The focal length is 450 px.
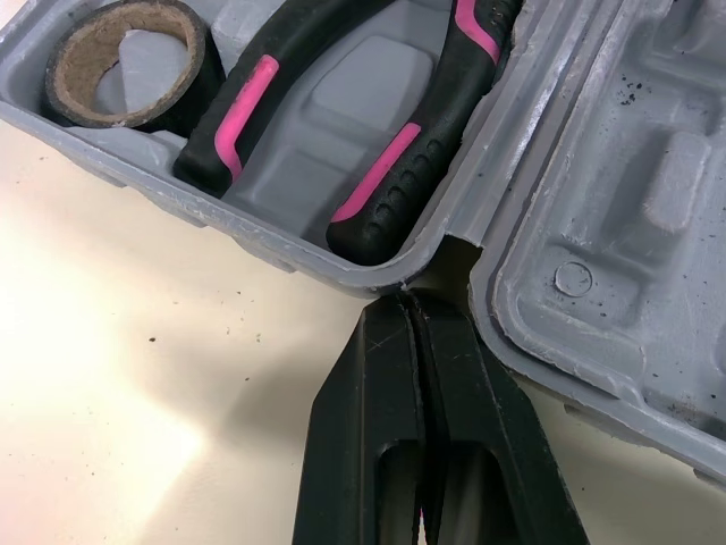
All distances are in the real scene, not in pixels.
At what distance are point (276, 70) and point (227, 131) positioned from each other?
1.9 cm

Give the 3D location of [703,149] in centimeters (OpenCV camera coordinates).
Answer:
(7.4, -2.6, 9.5)

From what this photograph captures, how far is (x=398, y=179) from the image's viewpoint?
92mm

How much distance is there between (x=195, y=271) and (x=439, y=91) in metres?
0.07

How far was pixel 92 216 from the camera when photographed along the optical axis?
112 millimetres

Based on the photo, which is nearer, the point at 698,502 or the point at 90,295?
the point at 698,502

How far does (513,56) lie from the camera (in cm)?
9.4

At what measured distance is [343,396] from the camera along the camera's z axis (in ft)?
0.21

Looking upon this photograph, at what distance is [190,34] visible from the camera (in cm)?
11.0

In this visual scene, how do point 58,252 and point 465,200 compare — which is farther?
point 58,252

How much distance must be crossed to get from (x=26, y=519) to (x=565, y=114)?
0.466 feet

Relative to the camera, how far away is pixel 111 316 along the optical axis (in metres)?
0.11

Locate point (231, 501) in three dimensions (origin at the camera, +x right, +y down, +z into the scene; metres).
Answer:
(-0.028, 0.049, 0.093)

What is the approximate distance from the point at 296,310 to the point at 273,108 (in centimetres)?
4.9

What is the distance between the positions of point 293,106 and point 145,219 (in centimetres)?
4.7

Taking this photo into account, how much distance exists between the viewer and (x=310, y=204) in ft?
0.34

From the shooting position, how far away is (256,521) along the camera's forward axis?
0.09 meters

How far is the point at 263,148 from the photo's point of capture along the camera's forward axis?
109mm

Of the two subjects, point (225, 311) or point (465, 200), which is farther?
point (225, 311)

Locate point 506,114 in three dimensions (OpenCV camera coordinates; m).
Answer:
(0.028, -0.031, 0.087)

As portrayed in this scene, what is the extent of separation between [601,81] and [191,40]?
9.6cm
